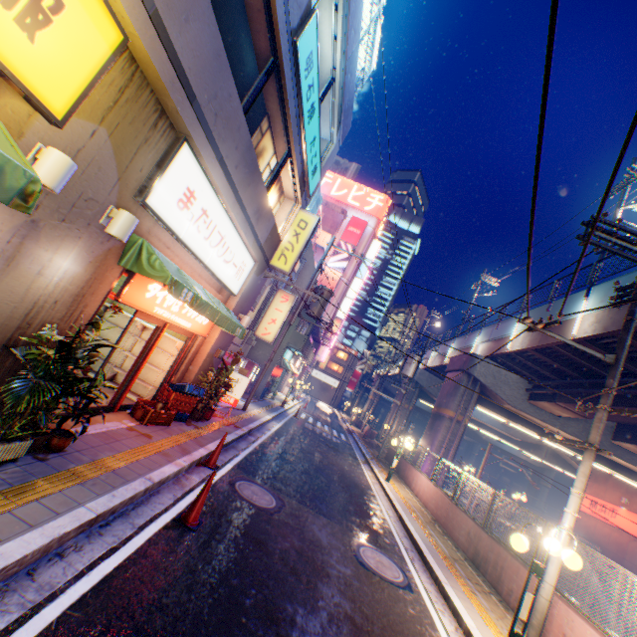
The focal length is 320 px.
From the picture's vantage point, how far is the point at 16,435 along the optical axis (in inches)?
165

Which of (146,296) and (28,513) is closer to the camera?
(28,513)

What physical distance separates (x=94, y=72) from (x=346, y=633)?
312 inches

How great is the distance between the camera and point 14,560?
2977 millimetres

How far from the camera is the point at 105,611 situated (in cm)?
316

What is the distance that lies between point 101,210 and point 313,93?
665cm

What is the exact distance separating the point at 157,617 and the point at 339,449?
17111mm

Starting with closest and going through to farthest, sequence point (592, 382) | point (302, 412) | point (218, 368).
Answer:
point (218, 368) < point (592, 382) < point (302, 412)

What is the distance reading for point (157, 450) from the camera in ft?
21.7

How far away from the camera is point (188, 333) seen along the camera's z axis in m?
9.28

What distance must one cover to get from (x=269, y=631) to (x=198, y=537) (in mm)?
1688

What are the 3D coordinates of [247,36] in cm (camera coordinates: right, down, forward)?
(-143, -567, 640)

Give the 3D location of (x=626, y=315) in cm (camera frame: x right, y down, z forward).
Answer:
(721, -8, 746)

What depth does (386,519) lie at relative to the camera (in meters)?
10.6

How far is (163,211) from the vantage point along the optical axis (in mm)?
5641

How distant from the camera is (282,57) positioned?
6684 millimetres

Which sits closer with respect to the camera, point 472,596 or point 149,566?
point 149,566

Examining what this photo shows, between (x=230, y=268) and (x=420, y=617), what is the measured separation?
8.84 m

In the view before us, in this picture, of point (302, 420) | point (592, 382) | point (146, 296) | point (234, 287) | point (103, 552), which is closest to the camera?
point (103, 552)

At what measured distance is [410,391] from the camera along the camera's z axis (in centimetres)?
3503

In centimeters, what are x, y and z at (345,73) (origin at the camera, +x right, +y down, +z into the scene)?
(88, -787, 1022)

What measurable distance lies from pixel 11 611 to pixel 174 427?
5.82 meters

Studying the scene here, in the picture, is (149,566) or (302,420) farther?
(302,420)
